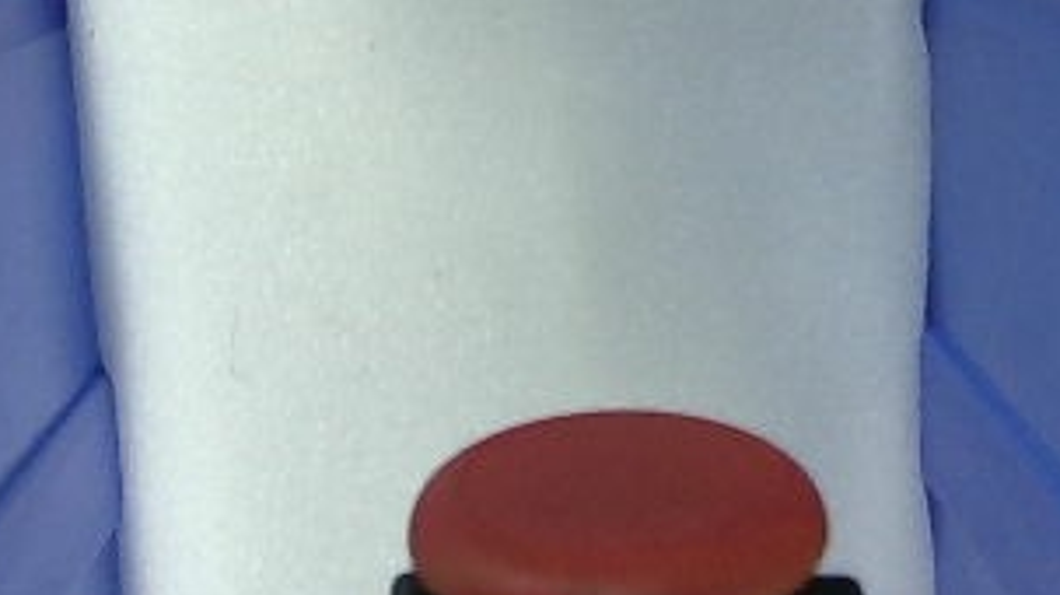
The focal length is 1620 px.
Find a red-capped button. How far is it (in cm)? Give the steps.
Position in the image: (620, 544)
Edge pixels: (411, 542), (823, 542)
Size in pixels = 823 − 411 = 412 px
True size ≈ 3.6 cm
Depth = focal length × true size ÷ size in pixels = 1620 × 3.6 ÷ 412 = 14.2 cm
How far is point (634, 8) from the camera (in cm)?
32.4
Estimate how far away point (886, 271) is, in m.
0.332
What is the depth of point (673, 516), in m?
0.140
